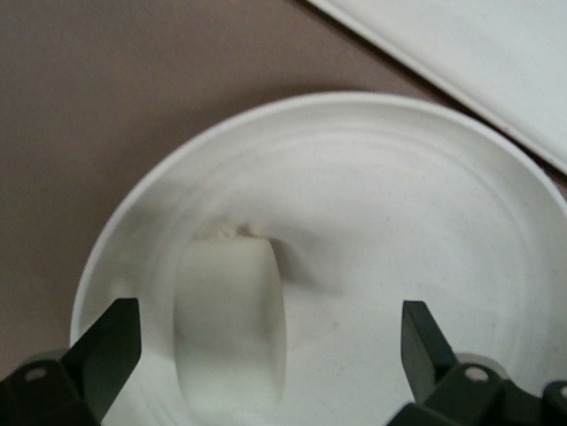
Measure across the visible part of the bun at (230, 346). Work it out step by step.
True size ≈ 5.7 cm
Edges: (230, 237), (230, 408)
Size in the image = 408 − 237 = 171 px
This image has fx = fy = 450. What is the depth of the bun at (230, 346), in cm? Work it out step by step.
Distance = focal length × true size / size in the image = 450 × 5.7 / 171 = 15.0 cm
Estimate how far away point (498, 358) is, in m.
0.192
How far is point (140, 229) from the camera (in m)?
0.162
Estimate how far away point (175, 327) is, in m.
0.147
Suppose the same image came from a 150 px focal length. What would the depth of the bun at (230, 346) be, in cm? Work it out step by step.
Distance = focal length × true size / size in the image = 150 × 5.7 / 171 = 5.0 cm
